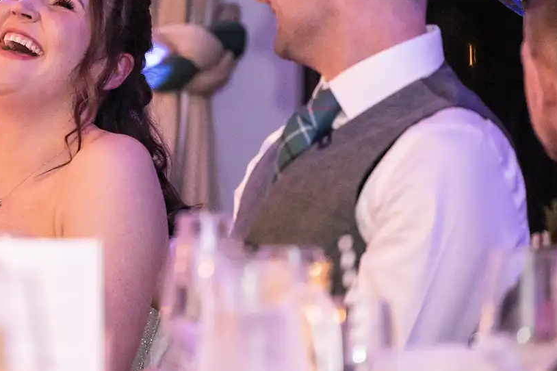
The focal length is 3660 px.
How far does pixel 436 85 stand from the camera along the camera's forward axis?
5763 millimetres

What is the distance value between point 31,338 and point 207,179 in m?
6.62

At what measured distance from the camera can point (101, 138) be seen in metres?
6.62

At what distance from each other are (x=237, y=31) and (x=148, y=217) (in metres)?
3.64

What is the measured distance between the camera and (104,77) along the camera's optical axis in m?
6.87

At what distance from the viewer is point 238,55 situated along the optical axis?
999 centimetres

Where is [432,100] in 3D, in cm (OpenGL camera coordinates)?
(24, 13, -568)

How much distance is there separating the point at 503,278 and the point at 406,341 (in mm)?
1675

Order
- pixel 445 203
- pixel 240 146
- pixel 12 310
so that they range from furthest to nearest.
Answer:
1. pixel 240 146
2. pixel 445 203
3. pixel 12 310

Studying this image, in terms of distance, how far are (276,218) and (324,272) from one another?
189cm

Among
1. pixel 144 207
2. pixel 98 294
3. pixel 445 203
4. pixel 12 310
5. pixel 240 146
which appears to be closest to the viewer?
pixel 12 310

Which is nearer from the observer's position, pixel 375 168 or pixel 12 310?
pixel 12 310

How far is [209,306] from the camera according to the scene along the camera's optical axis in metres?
3.51

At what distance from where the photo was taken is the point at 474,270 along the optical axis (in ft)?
17.5

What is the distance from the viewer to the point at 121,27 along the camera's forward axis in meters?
6.92

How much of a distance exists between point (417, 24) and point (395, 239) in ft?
2.24

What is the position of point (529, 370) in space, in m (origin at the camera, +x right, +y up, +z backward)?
(0.24, -0.18, -3.53)

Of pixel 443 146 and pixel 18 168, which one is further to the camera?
pixel 18 168

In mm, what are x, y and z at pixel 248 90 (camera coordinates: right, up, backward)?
(-85, 264, -10221)

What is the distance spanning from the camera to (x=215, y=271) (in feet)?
11.7

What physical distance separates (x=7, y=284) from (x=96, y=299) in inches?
20.8

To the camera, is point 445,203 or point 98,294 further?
point 445,203

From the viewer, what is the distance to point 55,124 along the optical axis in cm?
673
